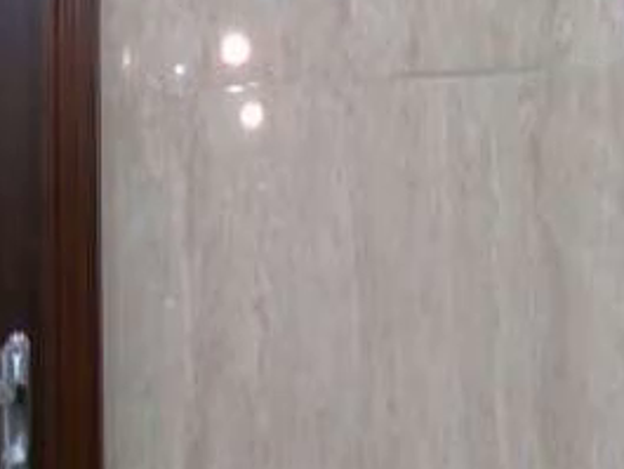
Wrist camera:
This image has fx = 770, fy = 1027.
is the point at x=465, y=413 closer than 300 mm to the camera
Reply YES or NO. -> NO.
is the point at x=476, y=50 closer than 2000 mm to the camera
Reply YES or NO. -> YES.
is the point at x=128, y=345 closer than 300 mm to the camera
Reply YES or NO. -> NO.
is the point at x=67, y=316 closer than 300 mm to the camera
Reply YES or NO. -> NO.
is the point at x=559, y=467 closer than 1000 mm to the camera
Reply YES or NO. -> YES.
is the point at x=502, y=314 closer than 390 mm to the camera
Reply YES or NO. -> NO.
